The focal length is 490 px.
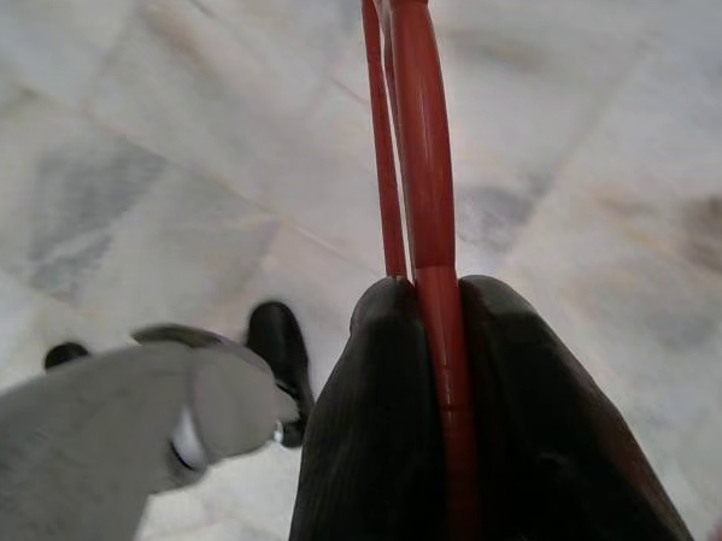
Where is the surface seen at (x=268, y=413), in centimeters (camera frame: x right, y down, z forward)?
(-7.3, 11.3, 38.5)

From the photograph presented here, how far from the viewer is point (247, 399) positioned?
0.352 m

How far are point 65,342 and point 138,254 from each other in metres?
0.164

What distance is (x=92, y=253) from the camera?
66.7cm

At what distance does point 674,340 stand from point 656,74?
1.150 ft

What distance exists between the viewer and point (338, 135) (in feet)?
2.100

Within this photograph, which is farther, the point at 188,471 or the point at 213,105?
the point at 213,105

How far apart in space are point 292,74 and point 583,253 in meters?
0.454

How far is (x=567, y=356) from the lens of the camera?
6.7cm

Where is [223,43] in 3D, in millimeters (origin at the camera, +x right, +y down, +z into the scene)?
(-184, -304, 646)

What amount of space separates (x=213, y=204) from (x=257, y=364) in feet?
1.076

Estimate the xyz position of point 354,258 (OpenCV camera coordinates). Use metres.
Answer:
(-0.008, -0.016, 0.650)

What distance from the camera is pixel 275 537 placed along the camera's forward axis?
671mm

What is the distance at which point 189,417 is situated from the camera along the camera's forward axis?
0.278 m

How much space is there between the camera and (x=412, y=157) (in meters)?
0.083

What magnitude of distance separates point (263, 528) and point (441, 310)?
0.704m

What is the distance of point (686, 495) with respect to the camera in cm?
65.5

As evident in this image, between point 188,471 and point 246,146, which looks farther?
point 246,146

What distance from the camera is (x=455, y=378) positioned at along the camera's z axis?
0.229ft

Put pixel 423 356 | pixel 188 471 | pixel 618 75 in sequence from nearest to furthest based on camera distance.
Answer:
pixel 423 356 < pixel 188 471 < pixel 618 75

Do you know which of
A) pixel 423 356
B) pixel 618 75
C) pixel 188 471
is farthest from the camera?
pixel 618 75

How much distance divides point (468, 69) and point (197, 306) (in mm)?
481

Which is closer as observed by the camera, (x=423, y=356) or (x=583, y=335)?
(x=423, y=356)
